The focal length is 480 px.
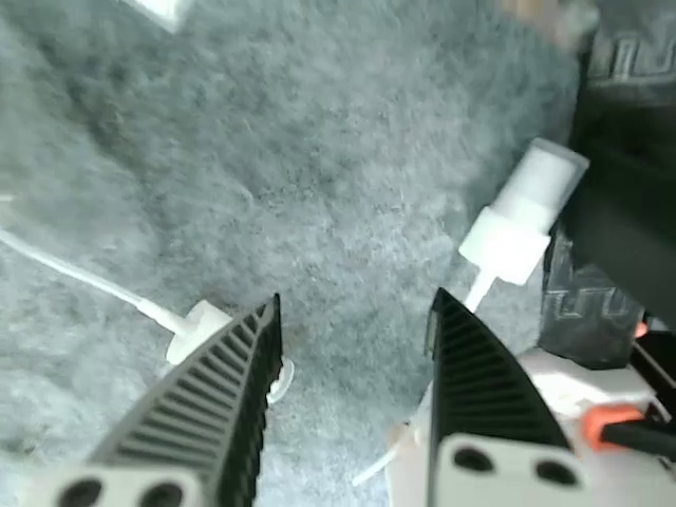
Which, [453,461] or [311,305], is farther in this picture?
[311,305]

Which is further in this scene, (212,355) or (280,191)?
(280,191)

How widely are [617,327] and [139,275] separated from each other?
0.17 meters

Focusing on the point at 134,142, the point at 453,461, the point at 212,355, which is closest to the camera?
the point at 453,461

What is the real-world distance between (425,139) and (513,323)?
0.08 m

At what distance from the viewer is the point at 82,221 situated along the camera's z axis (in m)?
0.16

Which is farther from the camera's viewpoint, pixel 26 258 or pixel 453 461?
pixel 26 258

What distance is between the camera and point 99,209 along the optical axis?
0.508 ft

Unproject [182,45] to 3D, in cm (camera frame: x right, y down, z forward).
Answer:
(-4.3, -5.9, 13.3)

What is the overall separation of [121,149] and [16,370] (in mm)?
106

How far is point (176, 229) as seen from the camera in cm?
15.8

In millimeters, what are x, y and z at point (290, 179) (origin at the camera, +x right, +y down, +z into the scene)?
(-15, -25, 151)

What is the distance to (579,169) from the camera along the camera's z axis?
14.0cm

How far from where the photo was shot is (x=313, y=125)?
144 millimetres

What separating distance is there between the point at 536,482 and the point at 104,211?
0.470 ft

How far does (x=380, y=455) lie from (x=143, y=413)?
0.464ft

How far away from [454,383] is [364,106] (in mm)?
85

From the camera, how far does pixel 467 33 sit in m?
0.13

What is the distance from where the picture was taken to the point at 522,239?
0.15 metres

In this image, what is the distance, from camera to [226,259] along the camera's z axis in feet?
0.54

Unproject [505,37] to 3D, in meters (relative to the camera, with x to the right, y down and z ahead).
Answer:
(0.046, -0.061, 0.132)

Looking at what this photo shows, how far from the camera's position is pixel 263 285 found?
16.8 cm

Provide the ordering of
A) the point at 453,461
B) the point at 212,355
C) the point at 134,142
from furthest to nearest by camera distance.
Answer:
1. the point at 134,142
2. the point at 212,355
3. the point at 453,461
